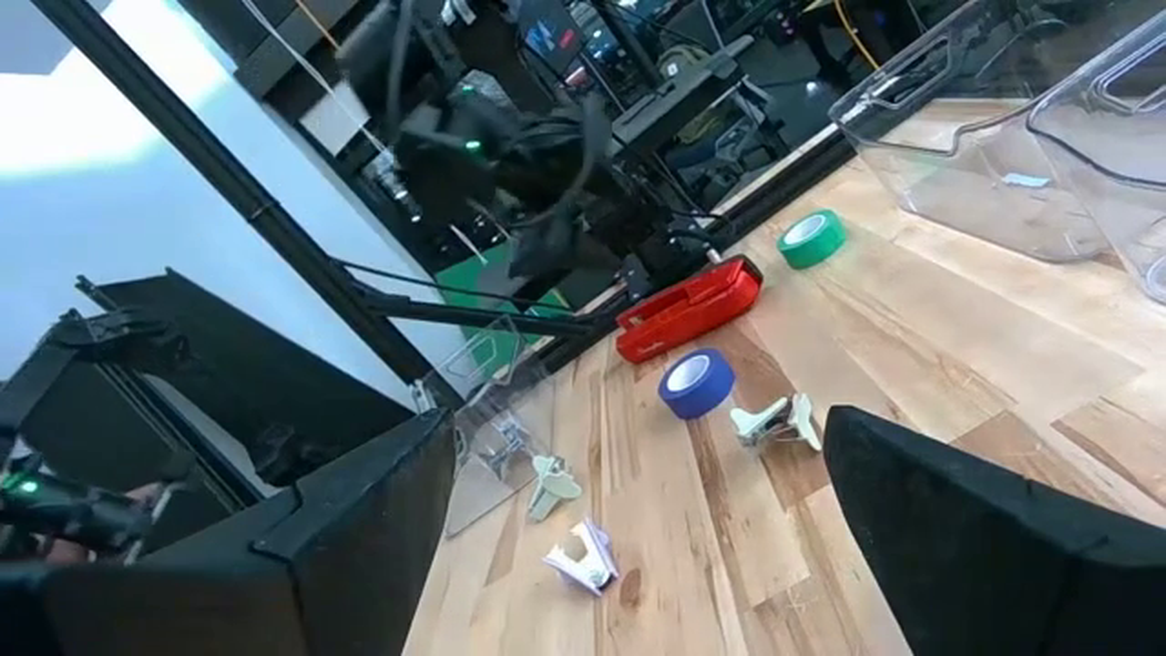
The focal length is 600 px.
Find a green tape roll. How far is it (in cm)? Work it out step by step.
Pixel: (811, 239)
Edge pixels: (785, 256), (841, 222)
Apparent size = sqrt((841 - 785)^2 + (256 - 222)^2) = 66 px
Real size ≈ 5.9 cm
Depth = focal length * real size / apparent size = 600 * 5.9 / 66 = 53.6 cm
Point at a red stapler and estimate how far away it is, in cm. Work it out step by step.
Pixel: (711, 299)
Edge pixels: (616, 346), (761, 273)
Apparent size = sqrt((761 - 616)^2 + (346 - 273)^2) = 162 px
Real size ≈ 17.1 cm
Depth = focal length * real size / apparent size = 600 * 17.1 / 162 = 63.3 cm
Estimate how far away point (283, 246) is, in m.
0.73
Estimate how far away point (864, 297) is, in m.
0.46
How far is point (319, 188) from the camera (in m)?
3.45
